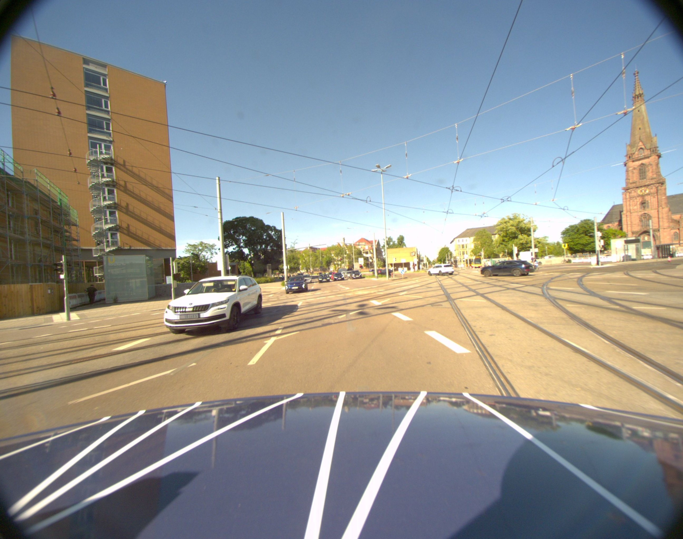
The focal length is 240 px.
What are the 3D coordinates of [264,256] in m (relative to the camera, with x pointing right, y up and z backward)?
(-22.50, 4.38, -69.16)

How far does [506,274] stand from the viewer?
23565 millimetres

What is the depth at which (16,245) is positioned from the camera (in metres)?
20.1

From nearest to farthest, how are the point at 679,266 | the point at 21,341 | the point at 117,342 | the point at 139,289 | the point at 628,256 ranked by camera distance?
1. the point at 117,342
2. the point at 21,341
3. the point at 139,289
4. the point at 679,266
5. the point at 628,256

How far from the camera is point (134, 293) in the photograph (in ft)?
70.3

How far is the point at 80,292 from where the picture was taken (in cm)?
2165

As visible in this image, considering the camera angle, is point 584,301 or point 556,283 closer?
point 584,301

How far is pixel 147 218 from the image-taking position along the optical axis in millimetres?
41735

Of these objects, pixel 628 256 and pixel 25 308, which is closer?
pixel 25 308

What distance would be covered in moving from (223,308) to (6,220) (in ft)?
90.4

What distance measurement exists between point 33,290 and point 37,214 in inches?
567

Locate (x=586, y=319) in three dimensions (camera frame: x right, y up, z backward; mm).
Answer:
(6788, -1323, -6673)

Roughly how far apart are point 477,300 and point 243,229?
73.6 m

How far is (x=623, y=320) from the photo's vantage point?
6407 millimetres

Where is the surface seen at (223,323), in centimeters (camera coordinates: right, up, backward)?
(-331, -143, -668)

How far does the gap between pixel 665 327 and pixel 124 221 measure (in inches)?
2228

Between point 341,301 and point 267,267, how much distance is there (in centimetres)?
6201

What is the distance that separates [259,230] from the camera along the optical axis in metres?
68.7

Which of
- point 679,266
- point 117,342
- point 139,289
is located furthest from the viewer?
point 679,266

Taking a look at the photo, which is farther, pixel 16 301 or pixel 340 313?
pixel 16 301

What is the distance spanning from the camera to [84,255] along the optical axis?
37358mm

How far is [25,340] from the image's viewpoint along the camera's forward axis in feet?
27.5

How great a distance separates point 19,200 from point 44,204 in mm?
3081
